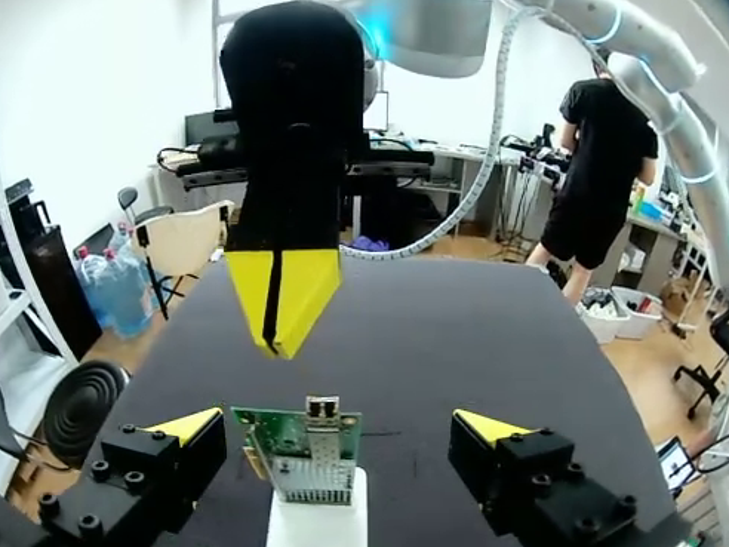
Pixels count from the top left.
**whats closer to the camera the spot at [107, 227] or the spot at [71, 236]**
Going with the spot at [71, 236].

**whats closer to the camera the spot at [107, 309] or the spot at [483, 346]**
Going with the spot at [483, 346].

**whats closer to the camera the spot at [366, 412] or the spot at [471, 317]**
Going with the spot at [366, 412].

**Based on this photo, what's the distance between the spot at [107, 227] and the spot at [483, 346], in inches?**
roughly 96.8 inches

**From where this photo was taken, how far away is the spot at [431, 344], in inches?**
15.7 inches or so.

